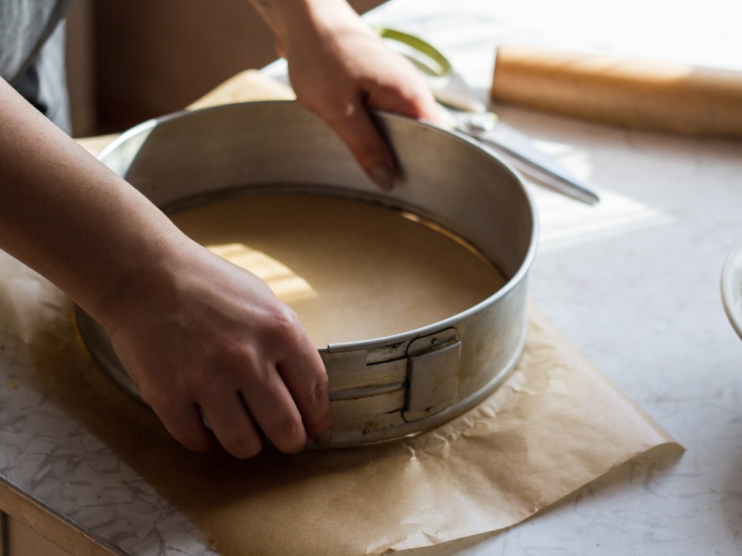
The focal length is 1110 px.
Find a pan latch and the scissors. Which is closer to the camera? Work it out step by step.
Pan latch: at (431, 374), depth ≈ 52.2 cm
Scissors: at (482, 118), depth ≈ 74.8 cm
Compare the depths: 52.2 < 74.8
Answer: pan latch
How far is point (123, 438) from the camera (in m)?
0.536
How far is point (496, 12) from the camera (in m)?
0.944
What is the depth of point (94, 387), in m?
0.561
